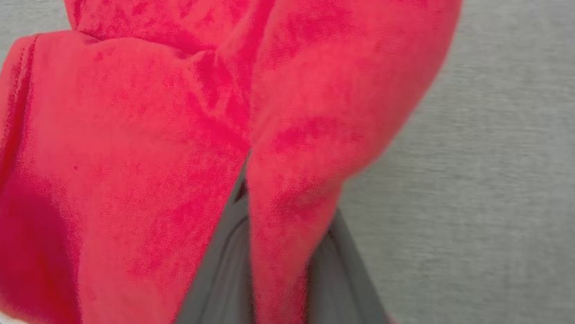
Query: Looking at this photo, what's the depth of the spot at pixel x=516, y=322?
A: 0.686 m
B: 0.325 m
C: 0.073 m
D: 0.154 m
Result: D
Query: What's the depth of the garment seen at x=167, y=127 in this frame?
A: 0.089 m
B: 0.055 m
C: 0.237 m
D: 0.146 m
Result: D
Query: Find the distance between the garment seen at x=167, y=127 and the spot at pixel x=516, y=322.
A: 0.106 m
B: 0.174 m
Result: B
